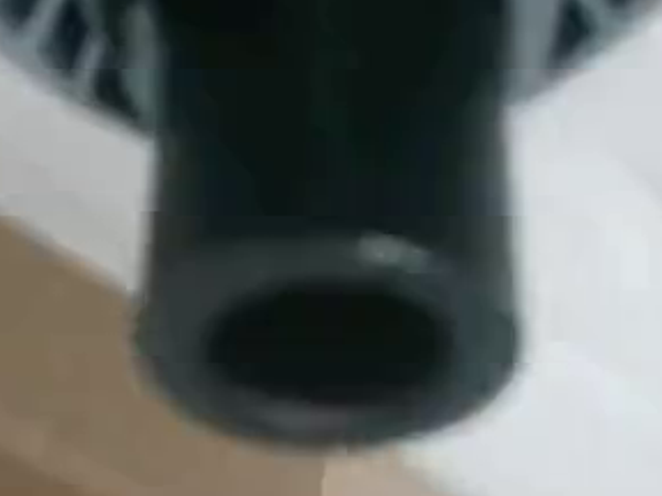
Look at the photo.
Query: Report the depth value at the black sleeve at (332, 155). (Unit: millimetres)
Result: 86
Query: What's the distance from my viewpoint to the spot at pixel (339, 341)? (Unit: millimetres)
Result: 99
Query: Tell me the distance between the camera and the spot at pixel (334, 53). (Unit: millimetres)
Result: 90
